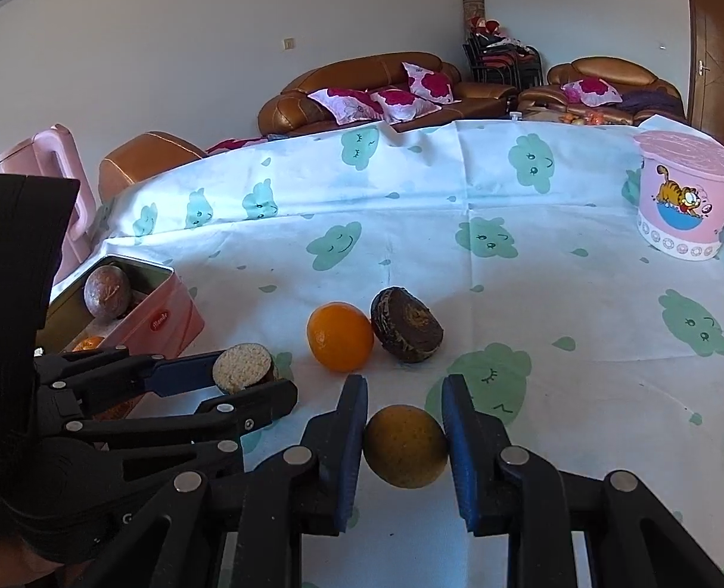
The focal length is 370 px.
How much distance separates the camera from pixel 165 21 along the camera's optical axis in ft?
5.230

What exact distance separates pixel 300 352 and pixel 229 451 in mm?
114

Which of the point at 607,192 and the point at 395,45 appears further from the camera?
the point at 395,45

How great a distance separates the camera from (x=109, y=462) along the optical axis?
0.081 metres

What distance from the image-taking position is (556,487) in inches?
2.34

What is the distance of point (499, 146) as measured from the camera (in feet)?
1.040

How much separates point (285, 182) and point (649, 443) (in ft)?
1.263

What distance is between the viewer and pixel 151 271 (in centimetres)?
26.4

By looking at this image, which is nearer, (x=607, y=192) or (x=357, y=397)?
(x=357, y=397)

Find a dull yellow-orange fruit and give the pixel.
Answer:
(406, 447)

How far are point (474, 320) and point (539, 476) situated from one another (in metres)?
0.147

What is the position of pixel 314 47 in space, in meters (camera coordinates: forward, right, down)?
(2.386, -0.426, -1.916)

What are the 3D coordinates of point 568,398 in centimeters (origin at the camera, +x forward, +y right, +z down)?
(15.1, 9.8, 5.1)

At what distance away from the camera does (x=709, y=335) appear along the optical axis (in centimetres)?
14.9

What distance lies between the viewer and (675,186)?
0.184 meters

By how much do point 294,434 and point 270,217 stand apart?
0.915 ft

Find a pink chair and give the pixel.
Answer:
(62, 177)

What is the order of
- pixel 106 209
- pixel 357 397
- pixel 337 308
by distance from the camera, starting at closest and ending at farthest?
1. pixel 357 397
2. pixel 337 308
3. pixel 106 209

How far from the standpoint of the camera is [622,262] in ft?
0.724
